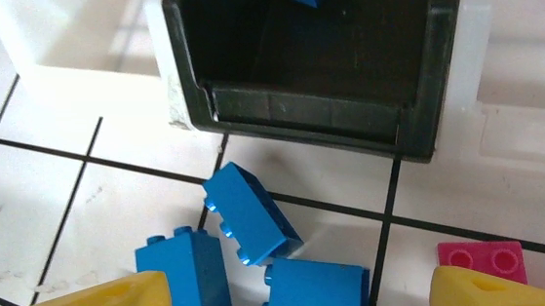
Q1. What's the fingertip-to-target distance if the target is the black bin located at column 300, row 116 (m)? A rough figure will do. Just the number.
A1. 0.10

